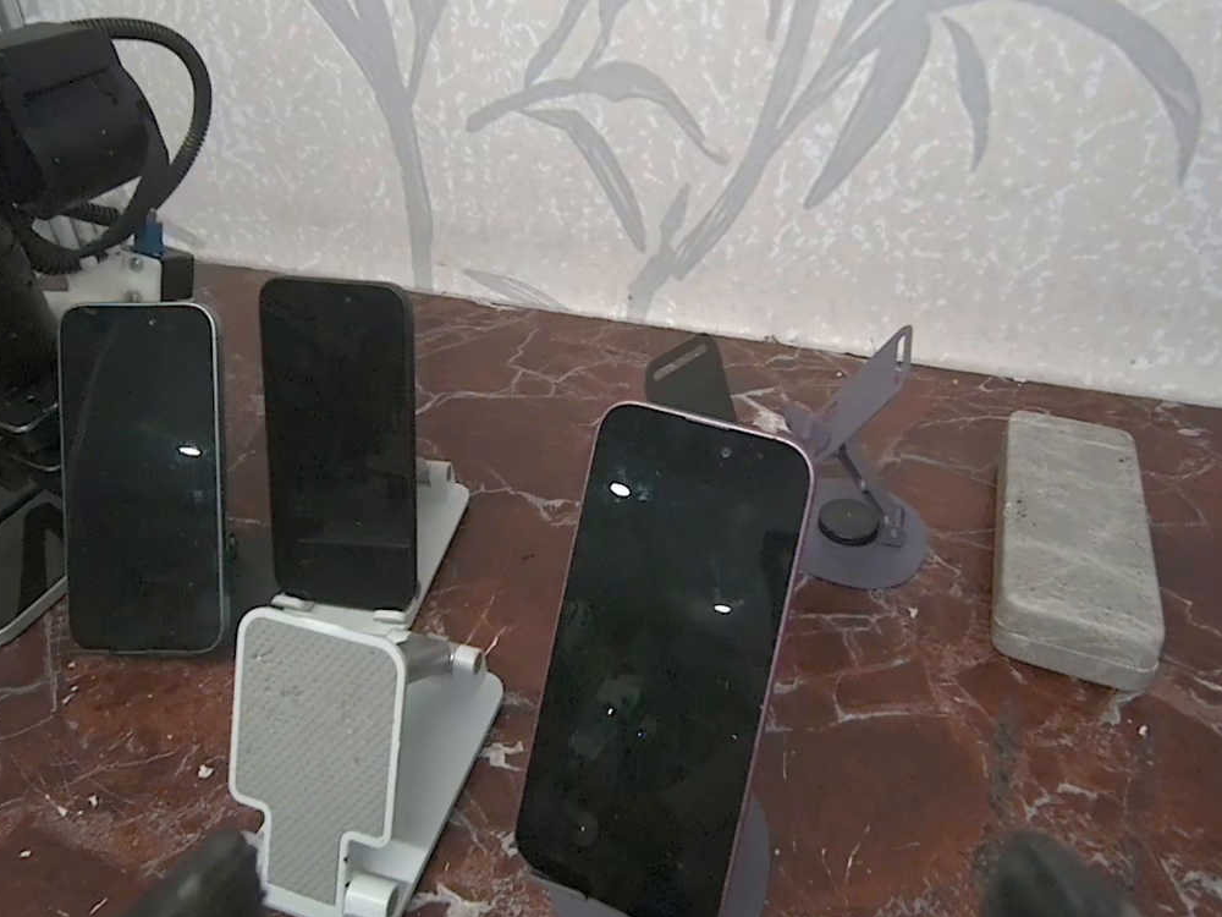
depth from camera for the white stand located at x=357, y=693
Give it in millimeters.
275
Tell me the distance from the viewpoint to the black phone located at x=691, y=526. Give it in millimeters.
254
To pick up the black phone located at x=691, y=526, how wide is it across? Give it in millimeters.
69
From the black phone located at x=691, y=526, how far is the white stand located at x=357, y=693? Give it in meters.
0.124
